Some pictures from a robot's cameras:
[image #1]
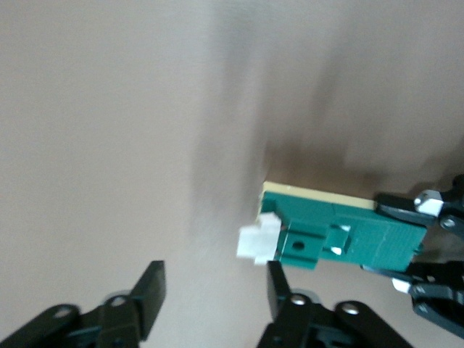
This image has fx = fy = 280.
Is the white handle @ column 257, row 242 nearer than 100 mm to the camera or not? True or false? false
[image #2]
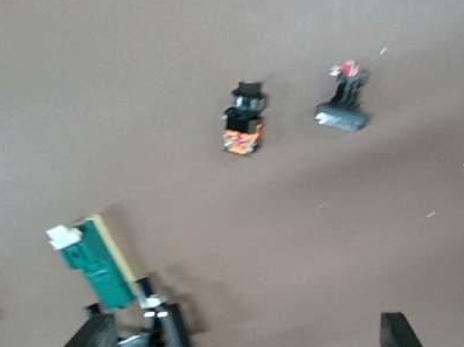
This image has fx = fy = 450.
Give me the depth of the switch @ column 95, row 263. 584 mm
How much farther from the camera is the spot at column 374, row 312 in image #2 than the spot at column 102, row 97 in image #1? 313 mm
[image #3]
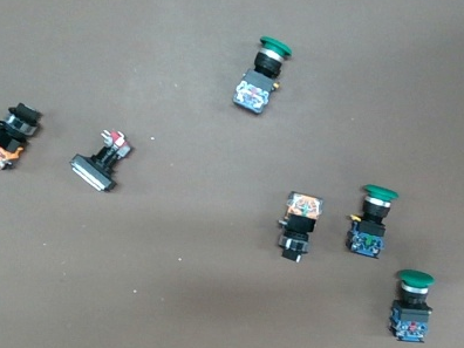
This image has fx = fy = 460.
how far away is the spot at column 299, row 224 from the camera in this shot 509 mm
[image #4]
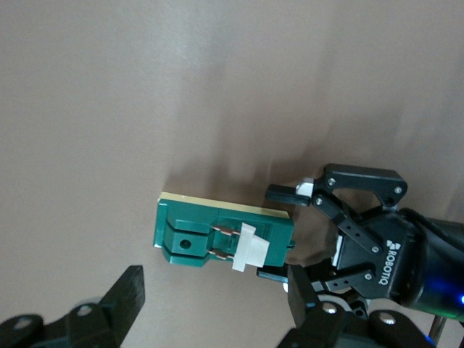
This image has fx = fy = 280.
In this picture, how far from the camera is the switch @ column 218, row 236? 239 mm
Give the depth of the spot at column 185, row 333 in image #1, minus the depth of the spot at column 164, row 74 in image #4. 99 mm
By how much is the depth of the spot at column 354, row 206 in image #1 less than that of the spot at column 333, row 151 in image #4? 40 mm
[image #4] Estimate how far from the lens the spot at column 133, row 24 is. 215 mm
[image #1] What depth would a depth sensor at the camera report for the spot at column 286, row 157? 217 mm
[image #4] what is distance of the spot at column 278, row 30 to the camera 220 mm
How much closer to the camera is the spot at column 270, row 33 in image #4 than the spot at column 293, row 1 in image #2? 232 mm
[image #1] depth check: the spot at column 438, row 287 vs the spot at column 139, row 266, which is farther the spot at column 139, row 266
